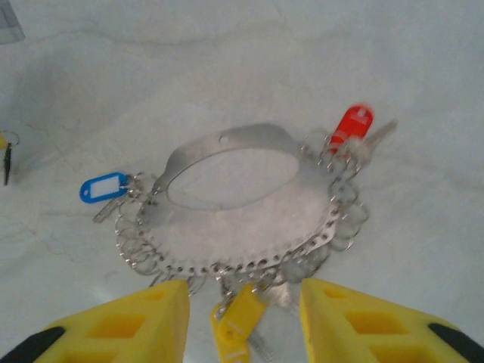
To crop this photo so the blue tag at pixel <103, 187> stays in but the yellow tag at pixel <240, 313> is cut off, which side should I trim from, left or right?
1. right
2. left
1
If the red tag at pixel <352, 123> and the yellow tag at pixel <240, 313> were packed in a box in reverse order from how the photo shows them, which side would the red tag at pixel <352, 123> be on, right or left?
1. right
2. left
2
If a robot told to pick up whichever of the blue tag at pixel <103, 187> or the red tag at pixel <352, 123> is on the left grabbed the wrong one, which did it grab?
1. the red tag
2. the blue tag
1
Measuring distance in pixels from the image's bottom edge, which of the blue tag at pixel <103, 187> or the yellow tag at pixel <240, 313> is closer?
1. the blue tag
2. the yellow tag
2
